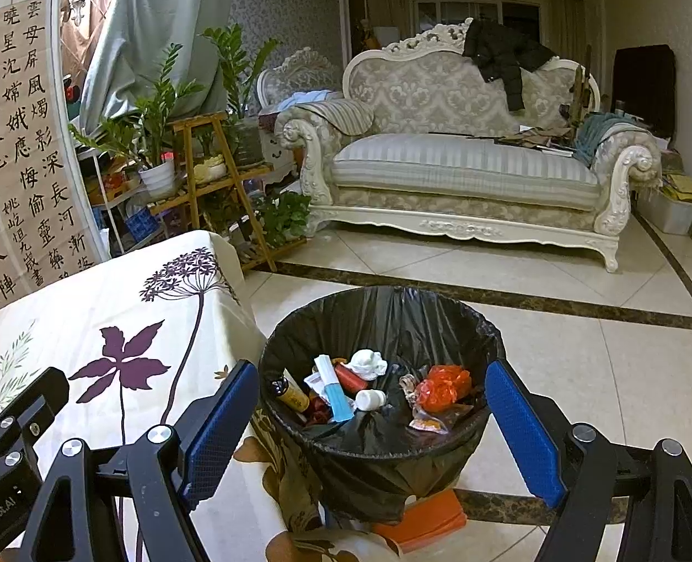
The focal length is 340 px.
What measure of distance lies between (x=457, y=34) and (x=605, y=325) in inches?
73.89

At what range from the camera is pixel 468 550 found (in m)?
0.54

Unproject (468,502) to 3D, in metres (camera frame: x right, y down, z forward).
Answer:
(0.278, 0.526, 0.640)

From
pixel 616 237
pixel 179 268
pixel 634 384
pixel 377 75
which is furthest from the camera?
pixel 377 75

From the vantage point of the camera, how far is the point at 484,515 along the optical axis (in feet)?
1.97

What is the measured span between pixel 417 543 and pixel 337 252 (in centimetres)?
137.3

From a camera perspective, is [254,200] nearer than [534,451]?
No

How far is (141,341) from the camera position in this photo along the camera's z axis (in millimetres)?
305

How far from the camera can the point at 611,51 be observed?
8.548 ft

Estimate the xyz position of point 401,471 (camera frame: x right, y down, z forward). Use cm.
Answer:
(4.6, 16.9, 26.4)

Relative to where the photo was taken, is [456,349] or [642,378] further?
[642,378]

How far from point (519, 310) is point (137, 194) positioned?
1.73 metres

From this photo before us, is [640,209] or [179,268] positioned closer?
[179,268]

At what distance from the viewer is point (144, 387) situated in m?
0.25

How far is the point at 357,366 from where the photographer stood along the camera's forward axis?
1.419 ft

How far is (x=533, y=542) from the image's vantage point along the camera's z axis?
506 millimetres

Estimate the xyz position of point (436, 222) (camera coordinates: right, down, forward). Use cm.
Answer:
(42.8, -27.7, 155.5)

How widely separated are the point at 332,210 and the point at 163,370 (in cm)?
152.6

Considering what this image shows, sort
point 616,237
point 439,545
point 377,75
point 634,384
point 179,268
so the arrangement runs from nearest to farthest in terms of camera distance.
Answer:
1. point 179,268
2. point 439,545
3. point 634,384
4. point 616,237
5. point 377,75

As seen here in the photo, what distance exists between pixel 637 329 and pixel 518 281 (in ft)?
1.91

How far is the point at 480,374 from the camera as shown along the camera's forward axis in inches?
14.14

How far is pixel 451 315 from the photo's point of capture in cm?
43.1

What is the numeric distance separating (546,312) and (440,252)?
1.974 ft
